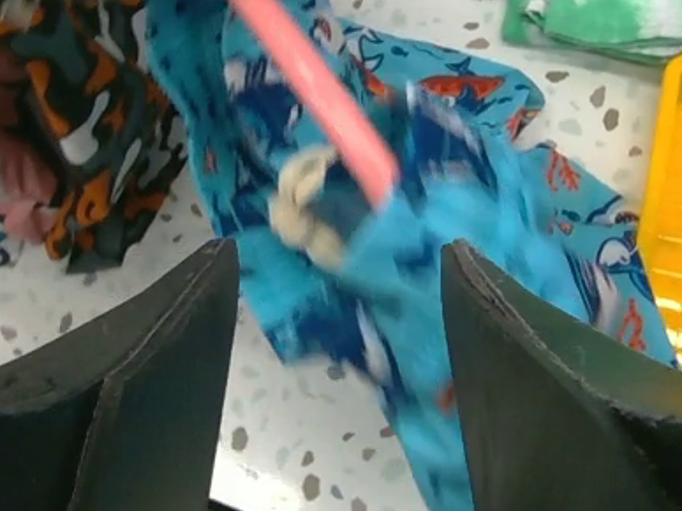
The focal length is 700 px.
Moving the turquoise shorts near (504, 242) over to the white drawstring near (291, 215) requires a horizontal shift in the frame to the left.
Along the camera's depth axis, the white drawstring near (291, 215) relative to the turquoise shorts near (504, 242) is farther.
